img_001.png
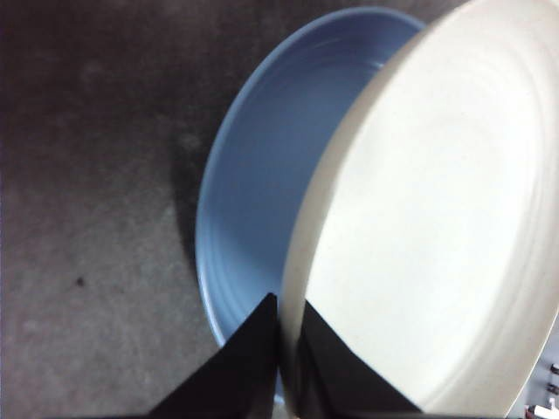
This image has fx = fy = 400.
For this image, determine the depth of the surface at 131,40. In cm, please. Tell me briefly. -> 15.0cm, roughly.
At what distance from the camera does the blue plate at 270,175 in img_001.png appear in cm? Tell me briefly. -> Looks like 18.5cm.
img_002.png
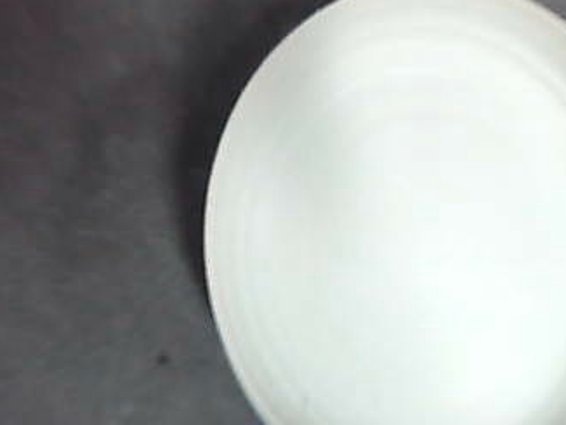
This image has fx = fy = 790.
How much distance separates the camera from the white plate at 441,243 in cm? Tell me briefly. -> 31.6cm.
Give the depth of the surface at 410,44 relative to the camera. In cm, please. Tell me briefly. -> It's about 31.3cm away.
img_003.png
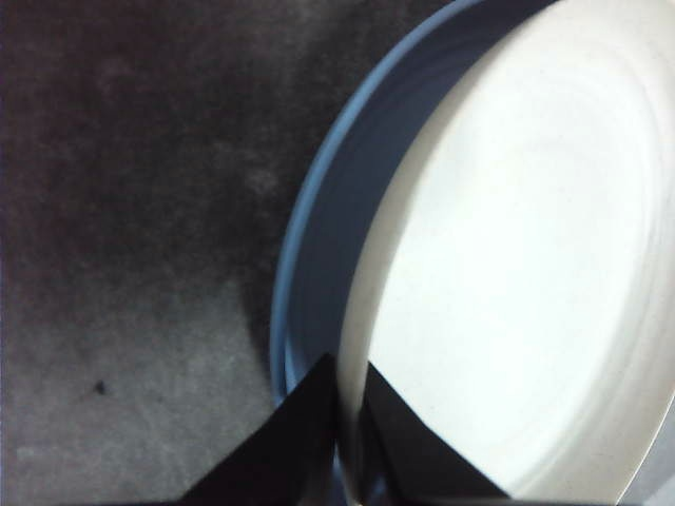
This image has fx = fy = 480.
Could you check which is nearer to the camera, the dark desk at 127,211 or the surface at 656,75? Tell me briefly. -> Going with the dark desk at 127,211.
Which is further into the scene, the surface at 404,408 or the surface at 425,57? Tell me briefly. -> The surface at 425,57 is further.
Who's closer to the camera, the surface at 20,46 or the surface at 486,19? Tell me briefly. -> It looks like the surface at 20,46 is nearer.
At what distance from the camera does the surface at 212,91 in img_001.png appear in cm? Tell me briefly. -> It's roughly 17.1cm from the lens.
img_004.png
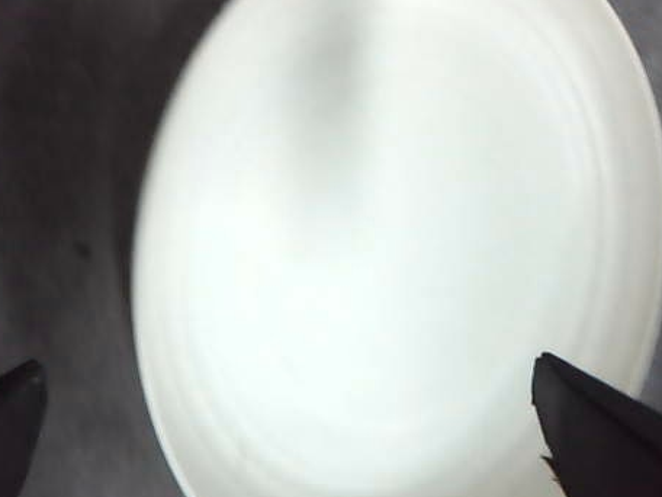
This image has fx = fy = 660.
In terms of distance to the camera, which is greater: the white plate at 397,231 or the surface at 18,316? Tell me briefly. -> It would be the white plate at 397,231.
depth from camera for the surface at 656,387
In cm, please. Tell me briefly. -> It's roughly 30.5cm from the lens.
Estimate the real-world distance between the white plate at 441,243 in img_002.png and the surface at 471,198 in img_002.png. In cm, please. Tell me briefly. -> approx 2.4cm
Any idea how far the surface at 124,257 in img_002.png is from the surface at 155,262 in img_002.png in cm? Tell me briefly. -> Just about 1.1cm.
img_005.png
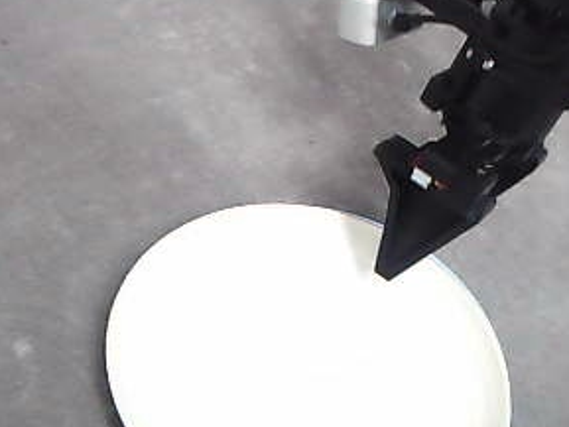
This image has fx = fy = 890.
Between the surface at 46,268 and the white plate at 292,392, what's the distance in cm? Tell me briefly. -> Straight line: 14.7cm.
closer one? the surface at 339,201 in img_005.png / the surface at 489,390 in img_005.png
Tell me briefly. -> The surface at 489,390 in img_005.png is nearer the lens.
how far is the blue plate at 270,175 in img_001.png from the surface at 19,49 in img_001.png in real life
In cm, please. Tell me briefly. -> I'd say 10.4cm.
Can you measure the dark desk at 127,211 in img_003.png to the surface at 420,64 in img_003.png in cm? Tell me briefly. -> ~10.0cm
